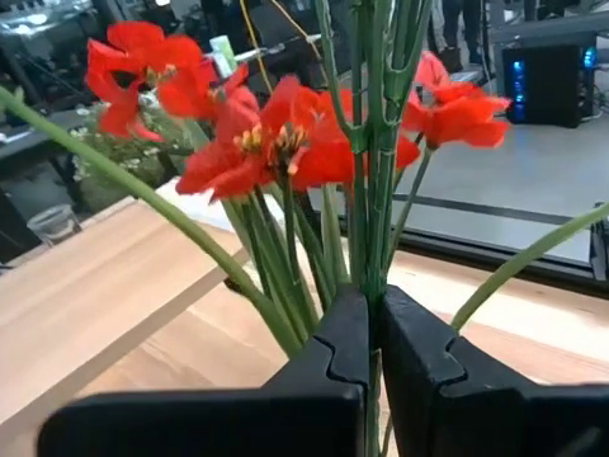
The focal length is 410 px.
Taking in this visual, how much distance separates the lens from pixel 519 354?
300 mm

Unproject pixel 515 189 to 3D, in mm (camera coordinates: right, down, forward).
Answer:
(1047, -192, 1954)

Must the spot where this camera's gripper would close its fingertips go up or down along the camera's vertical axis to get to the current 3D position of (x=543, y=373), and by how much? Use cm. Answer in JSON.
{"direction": "down", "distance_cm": 8.6}

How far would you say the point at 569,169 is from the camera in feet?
6.42

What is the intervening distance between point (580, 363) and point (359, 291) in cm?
26.9

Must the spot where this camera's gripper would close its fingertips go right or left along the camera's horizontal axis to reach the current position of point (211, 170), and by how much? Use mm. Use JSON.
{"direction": "left", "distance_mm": 46}

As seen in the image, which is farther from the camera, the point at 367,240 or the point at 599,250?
the point at 599,250

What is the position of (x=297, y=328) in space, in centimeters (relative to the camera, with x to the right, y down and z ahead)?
(-0.2, 3.0, 12.6)

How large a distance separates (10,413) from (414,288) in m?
0.31

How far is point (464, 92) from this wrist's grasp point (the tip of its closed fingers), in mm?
63

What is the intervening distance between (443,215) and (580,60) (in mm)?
1208

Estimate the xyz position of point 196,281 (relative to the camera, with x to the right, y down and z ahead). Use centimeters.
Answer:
(-6.3, 3.1, 24.8)

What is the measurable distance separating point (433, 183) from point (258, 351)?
204.5cm

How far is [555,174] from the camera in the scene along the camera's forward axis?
195.0 cm

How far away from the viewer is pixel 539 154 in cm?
216.2

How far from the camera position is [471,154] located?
2.41m

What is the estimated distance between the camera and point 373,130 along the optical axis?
0.10 metres

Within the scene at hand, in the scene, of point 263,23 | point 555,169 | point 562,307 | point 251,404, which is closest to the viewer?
point 251,404

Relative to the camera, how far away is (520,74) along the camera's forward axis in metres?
2.41

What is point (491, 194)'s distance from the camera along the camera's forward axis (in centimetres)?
197.6

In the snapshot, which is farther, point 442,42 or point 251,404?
point 442,42

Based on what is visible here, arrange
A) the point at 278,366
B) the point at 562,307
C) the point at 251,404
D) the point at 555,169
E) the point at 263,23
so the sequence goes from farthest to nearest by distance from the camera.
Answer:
the point at 263,23, the point at 555,169, the point at 278,366, the point at 562,307, the point at 251,404

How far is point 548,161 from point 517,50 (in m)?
0.77

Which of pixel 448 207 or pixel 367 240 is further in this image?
pixel 448 207

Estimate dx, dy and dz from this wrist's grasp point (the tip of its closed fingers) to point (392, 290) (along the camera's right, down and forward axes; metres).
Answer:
(0.002, -0.004, -0.008)

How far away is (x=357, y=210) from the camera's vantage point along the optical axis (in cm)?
10.1

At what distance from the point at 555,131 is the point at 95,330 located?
106.98 inches
